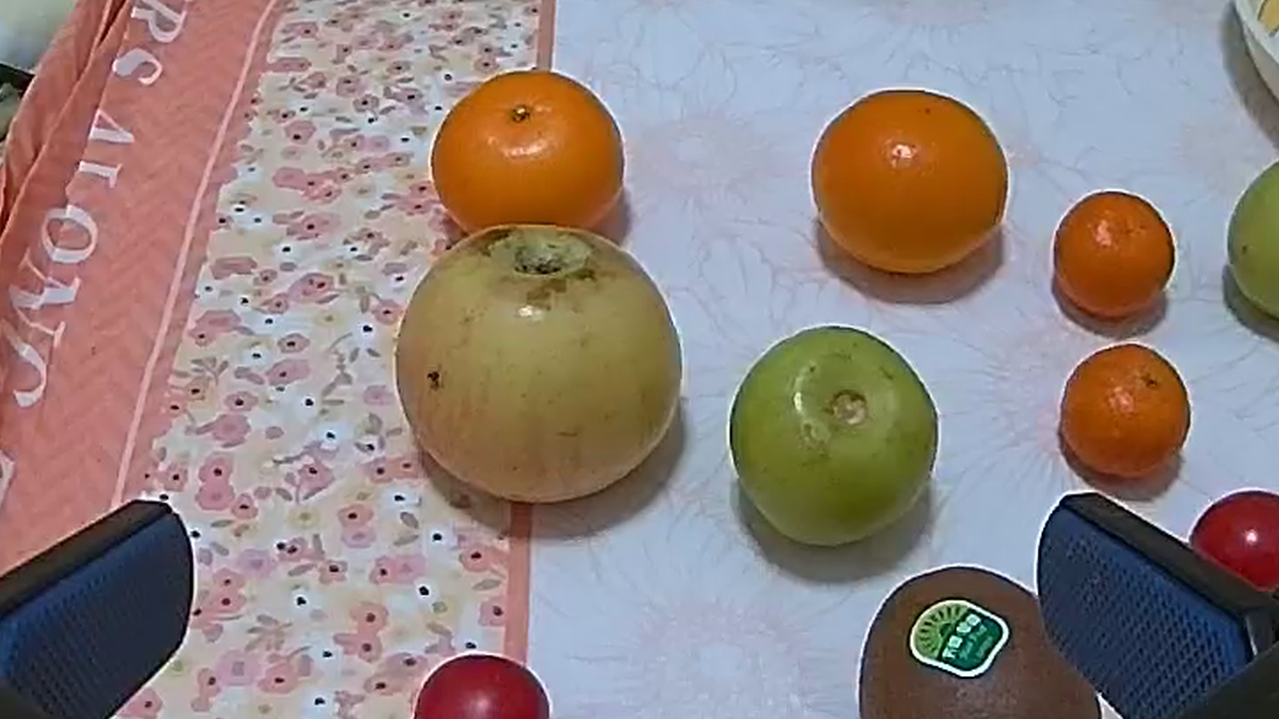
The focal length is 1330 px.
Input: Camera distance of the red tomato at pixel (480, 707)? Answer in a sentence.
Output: The scene depth at the red tomato at pixel (480, 707) is 27.6 cm.
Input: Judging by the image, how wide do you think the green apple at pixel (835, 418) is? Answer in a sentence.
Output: The width across the green apple at pixel (835, 418) works out to 5.0 cm.
